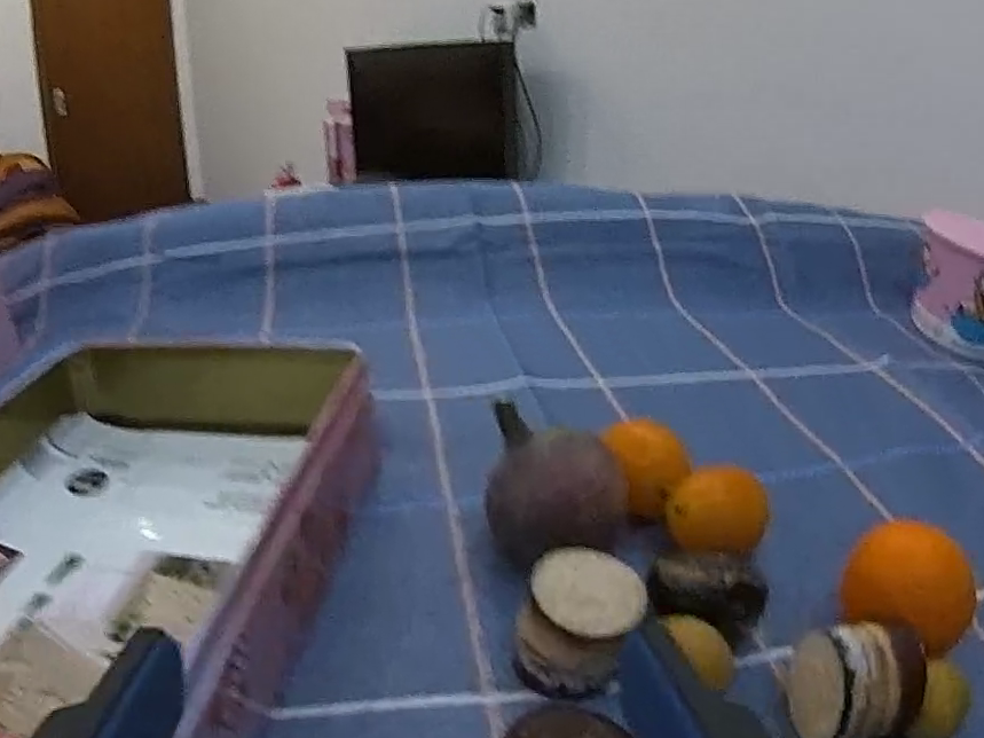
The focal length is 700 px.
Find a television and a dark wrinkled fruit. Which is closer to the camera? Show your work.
Television: pixel (434, 107), depth ≈ 175.5 cm
Dark wrinkled fruit: pixel (556, 489), depth ≈ 20.8 cm
Compare the depths: 20.8 < 175.5
Closer to the camera: dark wrinkled fruit
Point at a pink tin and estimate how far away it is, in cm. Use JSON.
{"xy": [969, 308], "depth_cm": 36.0}
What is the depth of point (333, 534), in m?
0.233
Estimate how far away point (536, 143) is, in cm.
168.0
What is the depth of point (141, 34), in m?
3.576
